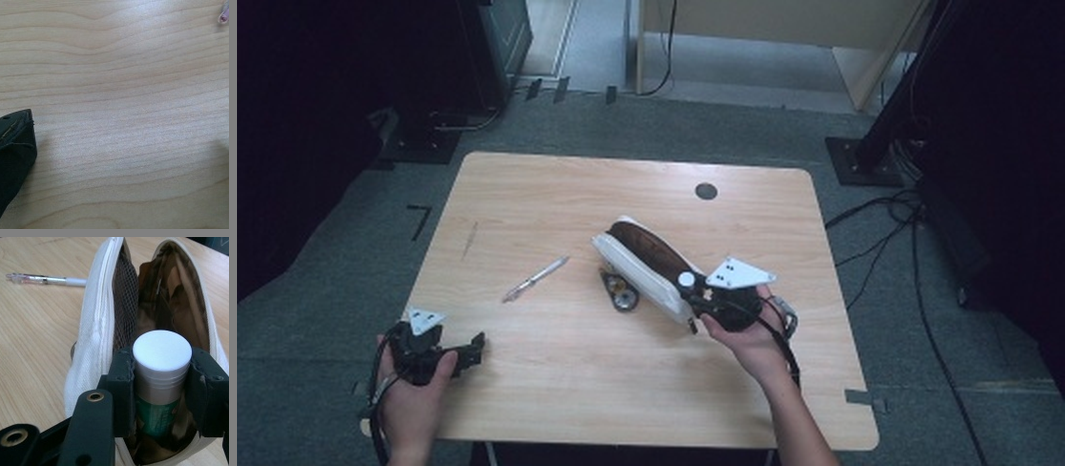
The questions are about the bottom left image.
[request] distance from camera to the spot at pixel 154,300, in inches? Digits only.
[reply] 9.2
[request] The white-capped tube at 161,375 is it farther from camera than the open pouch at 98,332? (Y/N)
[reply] N
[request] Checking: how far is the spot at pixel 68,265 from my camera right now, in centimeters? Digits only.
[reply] 37.6
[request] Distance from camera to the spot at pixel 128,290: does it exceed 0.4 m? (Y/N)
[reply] N
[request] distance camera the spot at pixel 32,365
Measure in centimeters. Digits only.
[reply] 23.5
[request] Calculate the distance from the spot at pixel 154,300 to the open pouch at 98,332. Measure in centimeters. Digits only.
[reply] 14.7
